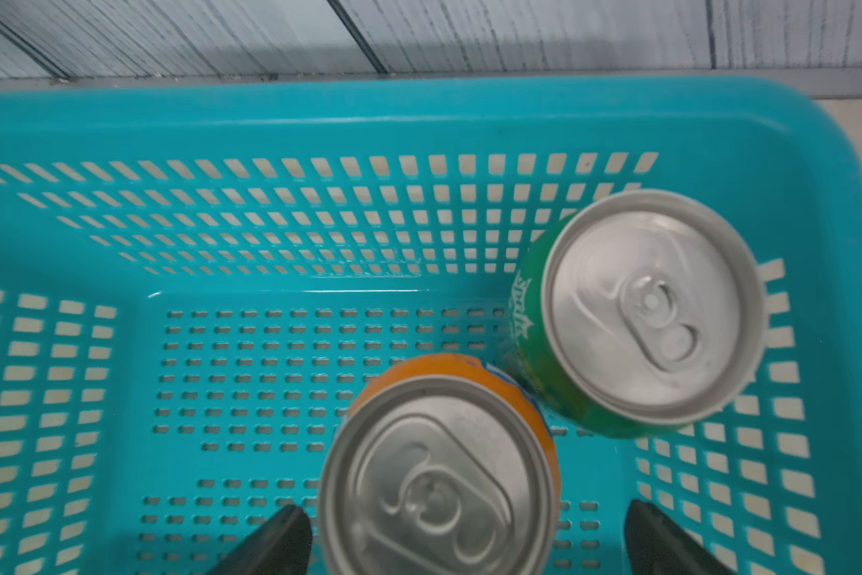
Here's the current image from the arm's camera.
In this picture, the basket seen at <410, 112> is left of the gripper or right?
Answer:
Left.
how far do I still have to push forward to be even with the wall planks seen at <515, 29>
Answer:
Roughly 18.6 cm.
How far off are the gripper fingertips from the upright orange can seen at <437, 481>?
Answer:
Roughly 2.3 cm.
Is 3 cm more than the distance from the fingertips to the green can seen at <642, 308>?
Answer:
No.
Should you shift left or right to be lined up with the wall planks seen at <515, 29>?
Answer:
Right.
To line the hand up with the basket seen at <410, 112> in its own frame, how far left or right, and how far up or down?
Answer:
Left: 2.1 cm, up: 9.4 cm.
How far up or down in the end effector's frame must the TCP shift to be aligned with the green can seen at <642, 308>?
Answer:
Up: 5.2 cm.
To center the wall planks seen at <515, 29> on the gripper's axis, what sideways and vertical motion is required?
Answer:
Right: 2.5 cm, up: 13.9 cm.
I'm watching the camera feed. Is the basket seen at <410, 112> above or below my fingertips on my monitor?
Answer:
Above.
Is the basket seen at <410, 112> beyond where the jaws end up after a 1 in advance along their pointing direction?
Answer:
Yes.
